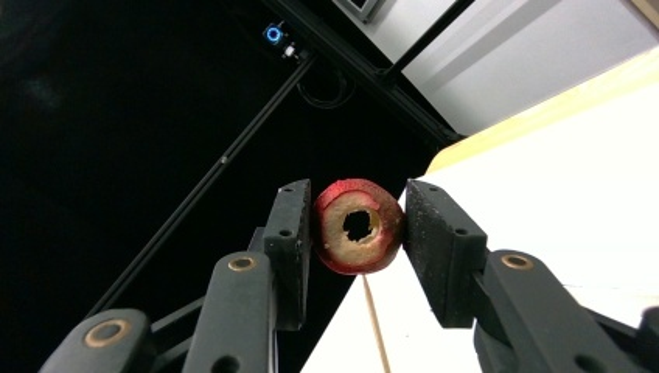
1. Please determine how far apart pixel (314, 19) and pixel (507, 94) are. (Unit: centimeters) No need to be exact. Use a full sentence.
The real-world distance between pixel (314, 19) and pixel (507, 94) is approximately 99 centimetres.
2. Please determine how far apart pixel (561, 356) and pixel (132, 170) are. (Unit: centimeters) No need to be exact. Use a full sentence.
The real-world distance between pixel (561, 356) and pixel (132, 170) is approximately 132 centimetres.
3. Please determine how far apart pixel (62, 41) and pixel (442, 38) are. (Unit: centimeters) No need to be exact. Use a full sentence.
The real-world distance between pixel (62, 41) and pixel (442, 38) is approximately 153 centimetres.
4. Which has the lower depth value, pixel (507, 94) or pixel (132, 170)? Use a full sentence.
Of pixel (507, 94) and pixel (132, 170), nearest the camera position is pixel (132, 170).
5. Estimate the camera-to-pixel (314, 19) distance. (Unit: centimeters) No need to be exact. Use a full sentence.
Pixel (314, 19) sits 146 centimetres from the camera.
